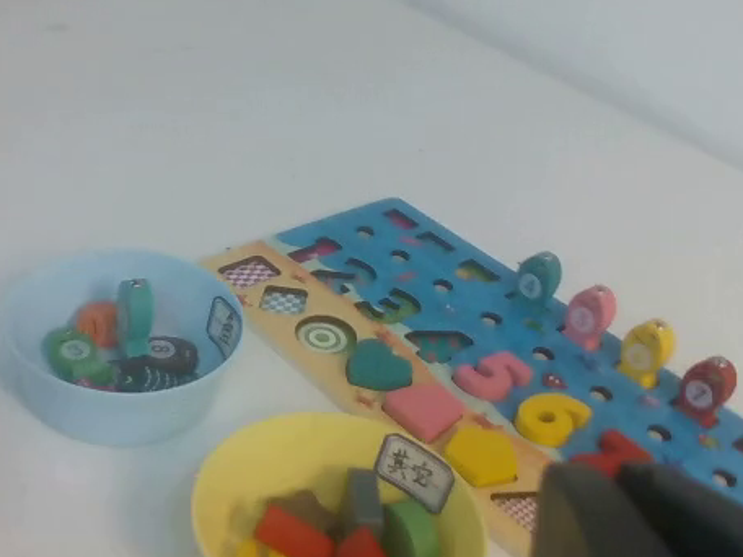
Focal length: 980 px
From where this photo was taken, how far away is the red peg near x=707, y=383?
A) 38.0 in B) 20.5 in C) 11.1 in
B
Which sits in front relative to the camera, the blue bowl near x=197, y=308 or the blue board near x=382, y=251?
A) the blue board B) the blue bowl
B
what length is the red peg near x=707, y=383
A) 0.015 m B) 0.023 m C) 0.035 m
C
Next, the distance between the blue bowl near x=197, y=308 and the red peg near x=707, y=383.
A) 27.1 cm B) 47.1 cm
A
